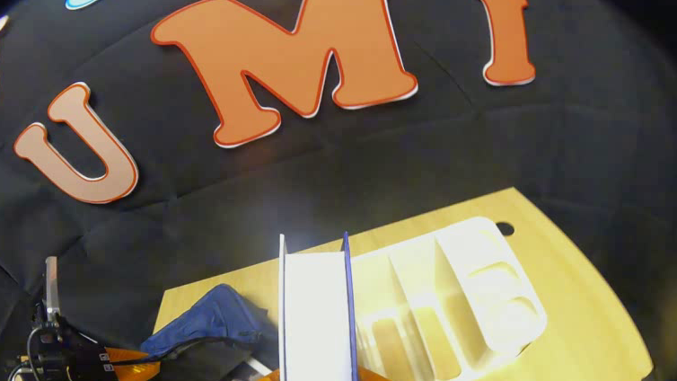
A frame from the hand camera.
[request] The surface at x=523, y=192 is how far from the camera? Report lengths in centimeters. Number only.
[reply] 71.9
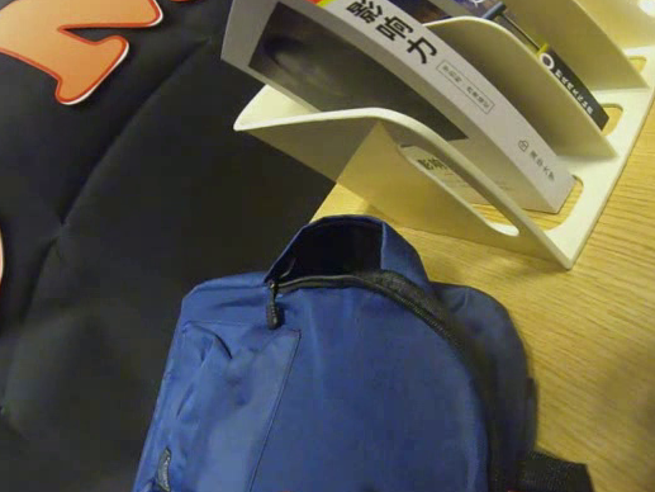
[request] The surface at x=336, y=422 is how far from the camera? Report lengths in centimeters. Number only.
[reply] 19.3
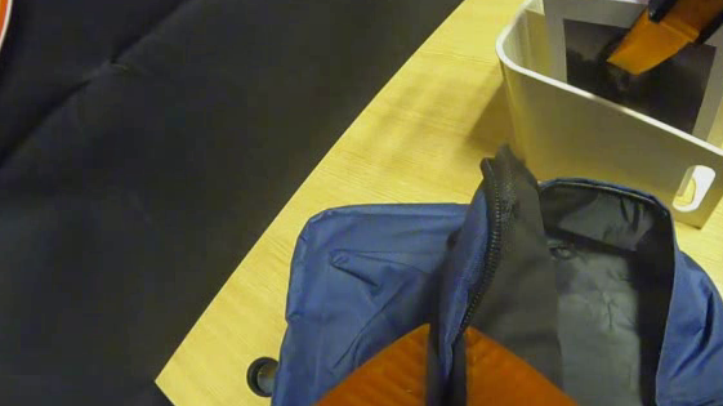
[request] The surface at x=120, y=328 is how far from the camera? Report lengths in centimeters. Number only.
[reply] 39.3
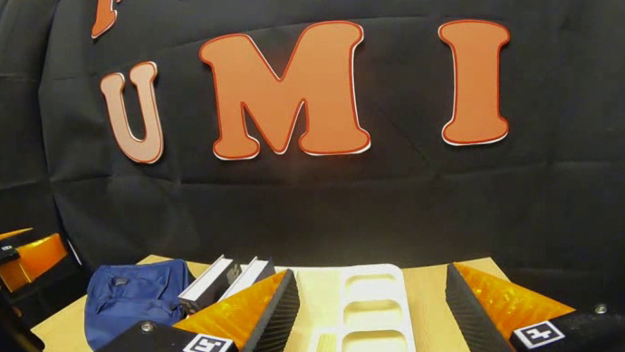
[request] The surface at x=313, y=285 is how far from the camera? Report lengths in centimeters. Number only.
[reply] 50.4
